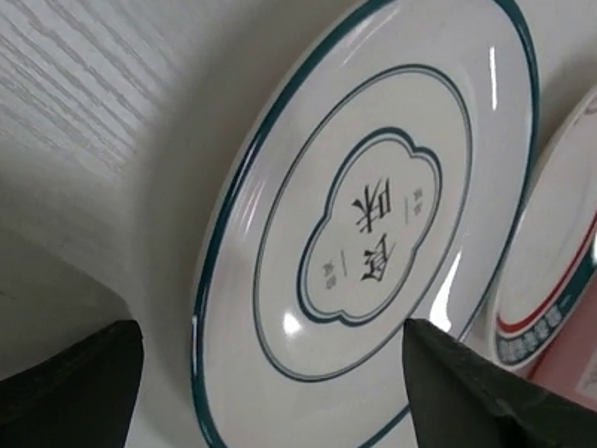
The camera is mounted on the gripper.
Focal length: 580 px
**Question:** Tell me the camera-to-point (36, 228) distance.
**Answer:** Around 12.0 centimetres.

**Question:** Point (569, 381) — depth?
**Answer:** 42.6 centimetres or so.

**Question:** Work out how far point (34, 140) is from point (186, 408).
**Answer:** Roughly 9.4 centimetres in a straight line.

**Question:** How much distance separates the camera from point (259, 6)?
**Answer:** It's roughly 14.1 centimetres from the lens.

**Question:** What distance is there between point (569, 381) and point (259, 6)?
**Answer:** 39.2 centimetres

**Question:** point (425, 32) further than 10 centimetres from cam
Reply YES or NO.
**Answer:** YES.

